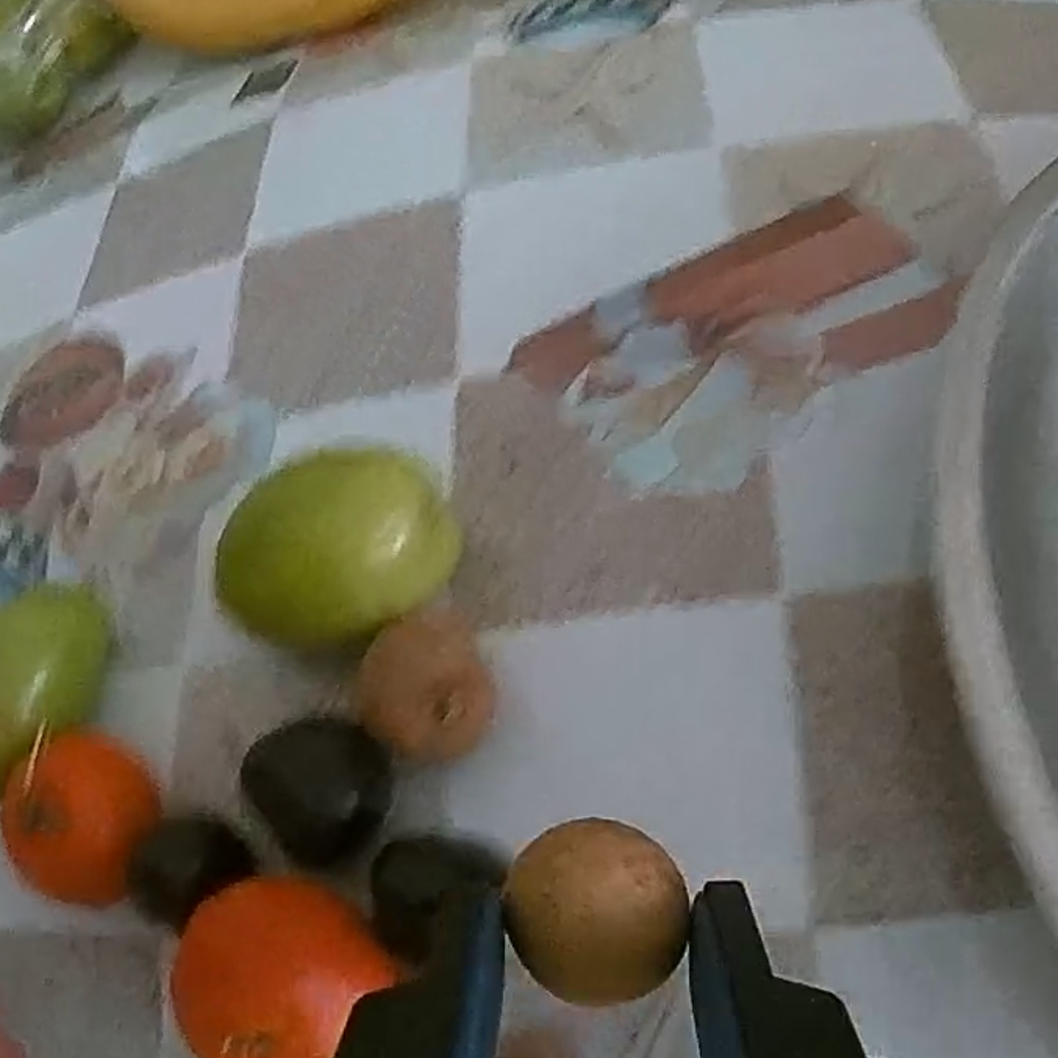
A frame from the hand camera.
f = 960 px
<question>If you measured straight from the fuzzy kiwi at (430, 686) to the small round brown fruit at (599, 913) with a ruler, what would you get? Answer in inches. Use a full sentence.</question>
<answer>The segment joining the fuzzy kiwi at (430, 686) and the small round brown fruit at (599, 913) has a length of 2.3in.</answer>
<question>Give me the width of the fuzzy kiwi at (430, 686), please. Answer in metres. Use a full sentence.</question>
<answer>The real width of the fuzzy kiwi at (430, 686) is roughly 0.026m.</answer>
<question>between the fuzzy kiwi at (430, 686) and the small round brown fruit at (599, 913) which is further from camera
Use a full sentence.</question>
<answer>Between the fuzzy kiwi at (430, 686) and the small round brown fruit at (599, 913), the object deeper in the scene is the fuzzy kiwi.</answer>
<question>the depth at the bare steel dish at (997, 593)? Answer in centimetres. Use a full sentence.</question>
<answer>Looking through the camera, the bare steel dish at (997, 593) is about 13.5cm away.</answer>
